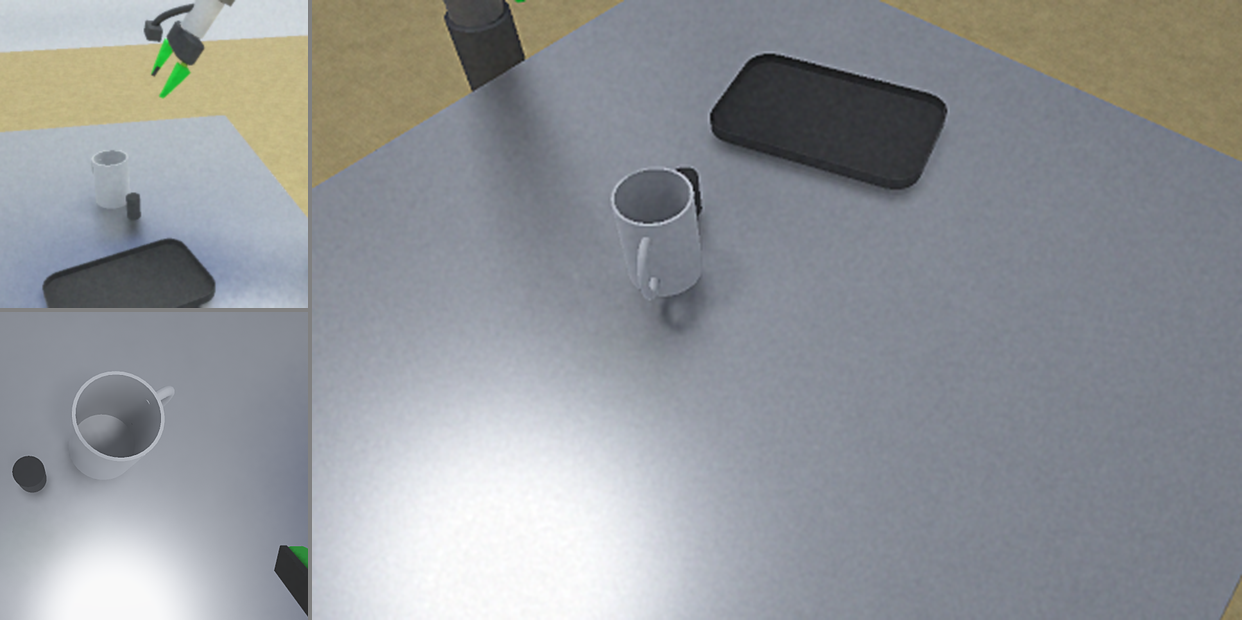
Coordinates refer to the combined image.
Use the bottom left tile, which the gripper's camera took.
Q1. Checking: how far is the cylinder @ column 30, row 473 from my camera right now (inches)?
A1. 12.0in

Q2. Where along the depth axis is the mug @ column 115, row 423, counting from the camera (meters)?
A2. 0.385m

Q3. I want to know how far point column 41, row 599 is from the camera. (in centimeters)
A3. 33.2cm

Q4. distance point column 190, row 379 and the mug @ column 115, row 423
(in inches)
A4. 4.6in

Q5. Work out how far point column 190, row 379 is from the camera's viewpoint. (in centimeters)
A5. 42.8cm

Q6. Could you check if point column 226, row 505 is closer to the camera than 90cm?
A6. Yes

